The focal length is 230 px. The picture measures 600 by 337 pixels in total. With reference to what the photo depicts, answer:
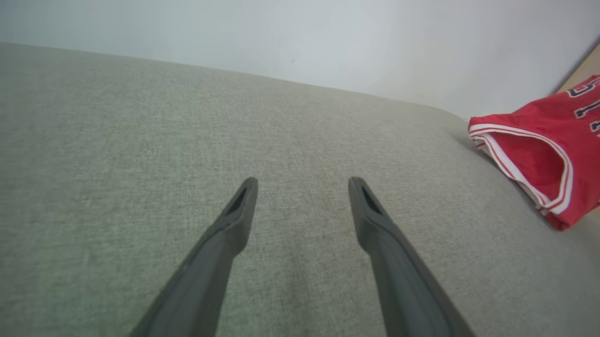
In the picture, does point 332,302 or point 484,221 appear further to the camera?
point 484,221

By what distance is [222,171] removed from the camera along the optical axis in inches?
5.97

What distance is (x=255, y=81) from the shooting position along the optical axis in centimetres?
30.2

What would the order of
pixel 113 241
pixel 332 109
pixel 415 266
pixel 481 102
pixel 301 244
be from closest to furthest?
1. pixel 415 266
2. pixel 113 241
3. pixel 301 244
4. pixel 332 109
5. pixel 481 102

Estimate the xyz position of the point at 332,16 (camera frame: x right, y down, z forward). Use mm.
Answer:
(70, -341, 455)

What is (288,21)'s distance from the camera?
0.44 meters

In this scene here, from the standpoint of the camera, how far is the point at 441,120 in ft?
1.50

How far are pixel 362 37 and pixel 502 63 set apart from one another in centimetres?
53.5

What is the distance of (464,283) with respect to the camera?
0.15 m

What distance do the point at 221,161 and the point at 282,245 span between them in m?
0.07

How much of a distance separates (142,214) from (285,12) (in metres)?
0.47

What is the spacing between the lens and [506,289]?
158mm

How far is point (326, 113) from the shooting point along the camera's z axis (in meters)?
0.29

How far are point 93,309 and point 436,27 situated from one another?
0.76 m

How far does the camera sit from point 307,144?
210mm

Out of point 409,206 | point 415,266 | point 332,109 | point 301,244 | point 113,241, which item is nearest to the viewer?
point 415,266

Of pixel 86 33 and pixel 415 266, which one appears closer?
pixel 415 266

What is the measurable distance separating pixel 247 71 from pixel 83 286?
47.4 cm

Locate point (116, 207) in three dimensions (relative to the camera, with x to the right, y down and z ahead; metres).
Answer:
(-0.092, 0.013, 0.112)

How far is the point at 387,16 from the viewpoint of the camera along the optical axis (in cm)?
49.0

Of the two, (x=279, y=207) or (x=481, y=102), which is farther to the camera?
(x=481, y=102)

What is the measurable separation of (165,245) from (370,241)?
9.3 centimetres

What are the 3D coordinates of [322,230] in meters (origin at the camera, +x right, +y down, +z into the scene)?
(0.015, 0.032, 0.143)
